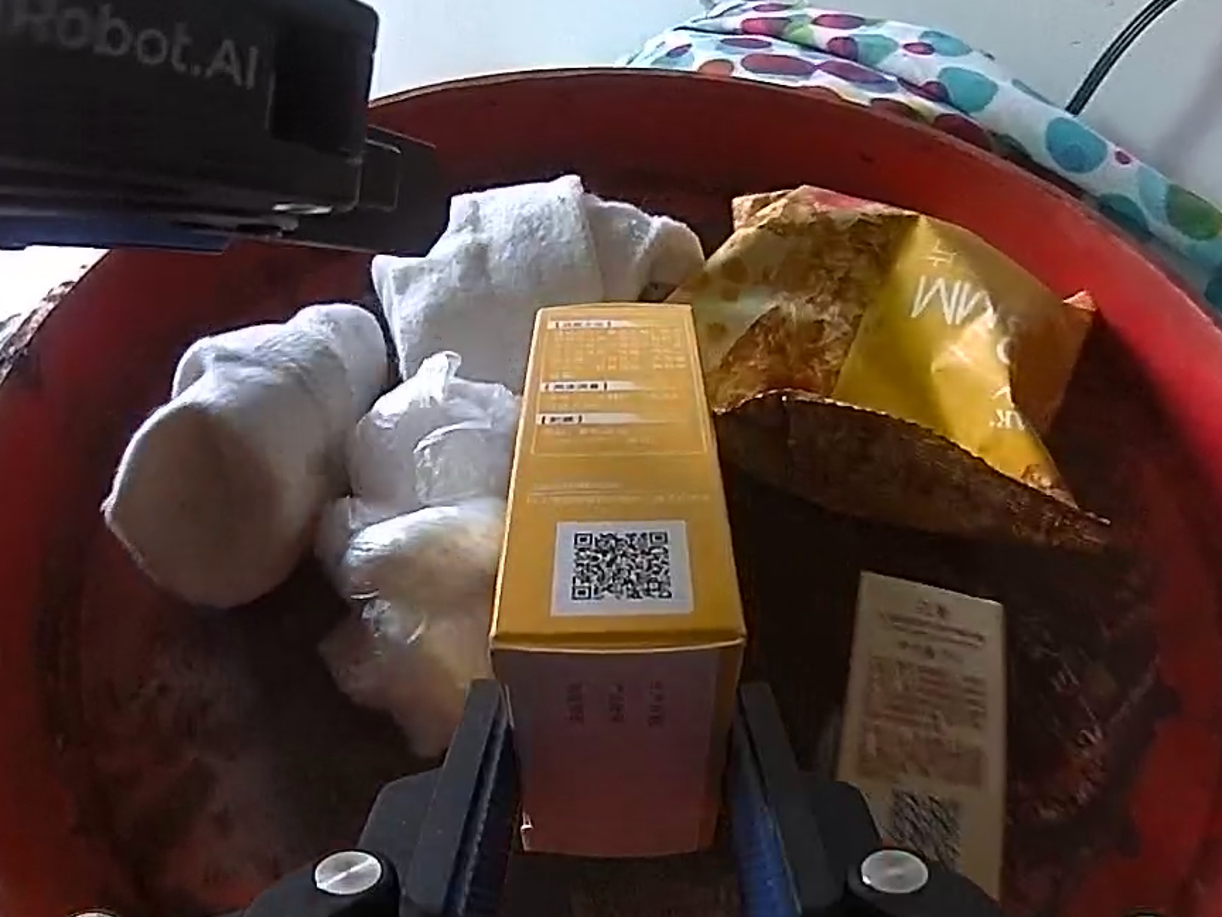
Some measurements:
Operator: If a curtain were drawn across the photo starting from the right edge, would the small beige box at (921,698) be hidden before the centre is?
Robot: Yes
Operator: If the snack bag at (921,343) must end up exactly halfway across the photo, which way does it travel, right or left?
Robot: Left
